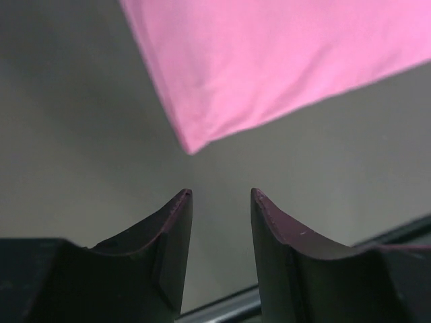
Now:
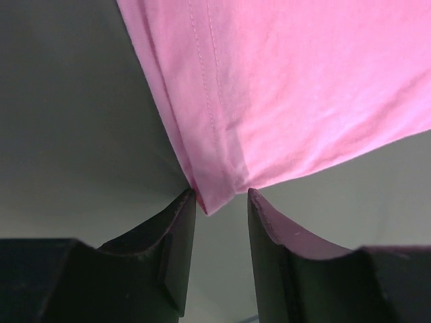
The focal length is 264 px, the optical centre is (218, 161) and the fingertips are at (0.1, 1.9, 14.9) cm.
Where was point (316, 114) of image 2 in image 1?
[255, 76]
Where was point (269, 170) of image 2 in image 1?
[229, 120]
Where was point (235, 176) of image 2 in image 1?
[205, 125]
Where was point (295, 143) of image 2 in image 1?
[245, 99]
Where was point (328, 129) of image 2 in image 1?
[267, 88]
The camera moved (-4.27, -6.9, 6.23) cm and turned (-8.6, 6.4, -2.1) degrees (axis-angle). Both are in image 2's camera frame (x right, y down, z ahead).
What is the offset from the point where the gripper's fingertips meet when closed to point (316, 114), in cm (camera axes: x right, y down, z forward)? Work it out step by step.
Same point in image 1: (255, 76)
Lens distortion: small
Corrected for the turn = (255, 76) rotated by (8.6, -6.4, 2.1) degrees = (231, 32)
Parallax in x = 231 - 316 = -85 px
Pixels from centre = 231 - 218 = 13 px
Depth = (focal length * move right - pixels from centre * move ahead) / parallax = (264 * (-4.27) - 13 * 6.23) / (-85) = (-1127.28 - 80.99) / (-85) = -1208.27 / (-85) = 14.2 cm
Right of the camera = (x - centre x) * depth / focal length = (316 - 218) * 14.2 / 264 = 5.3 cm
Down from the camera = (y - centre y) * depth / focal length = (114 - 161) * 14.2 / 264 = -2.5 cm
Offset = (right, down, depth) - fingertips = (5.3, -2.5, 14.2) - (0.1, 1.9, 14.9) = (5.2, -4.4, -0.7) cm
Between the fingers? no
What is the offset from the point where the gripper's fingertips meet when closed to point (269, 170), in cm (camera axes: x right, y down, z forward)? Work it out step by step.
Same point in image 1: (229, 120)
Lens distortion: small
Corrected for the turn = (229, 120) rotated by (8.6, -6.4, 2.1) degrees = (202, 78)
Parallax in y = 78 - 170 = -92 px
Pixels from centre = 78 - 161 = -83 px
Depth = (focal length * move down - pixels from centre * move ahead) / parallax = (264 * (-6.9) - (-83) * 6.23) / (-92) = (-1821.6 - (-517.09)) / (-92) = -1304.51 / (-92) = 14.2 cm
Right of the camera = (x - centre x) * depth / focal length = (269 - 218) * 14.2 / 264 = 2.7 cm
Down from the camera = (y - centre y) * depth / focal length = (170 - 161) * 14.2 / 264 = 0.5 cm
Offset = (right, down, depth) - fingertips = (2.7, 0.5, 14.2) - (0.1, 1.9, 14.9) = (2.6, -1.4, -0.7) cm
Between the fingers? maybe
